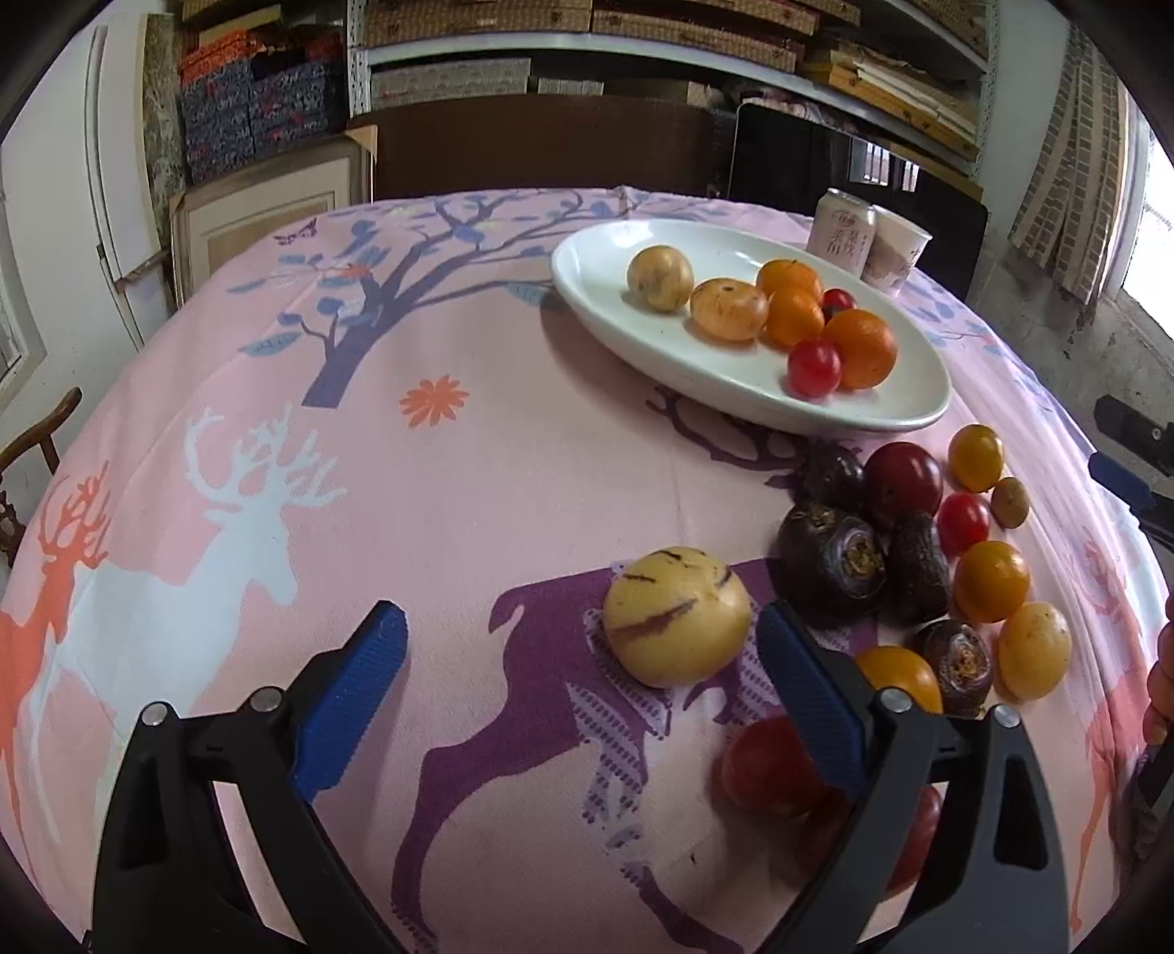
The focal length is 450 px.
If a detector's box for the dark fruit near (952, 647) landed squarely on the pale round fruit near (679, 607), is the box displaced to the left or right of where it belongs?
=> left
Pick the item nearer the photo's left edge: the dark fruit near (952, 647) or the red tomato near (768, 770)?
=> the red tomato
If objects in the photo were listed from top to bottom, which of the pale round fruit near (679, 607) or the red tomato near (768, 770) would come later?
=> the red tomato
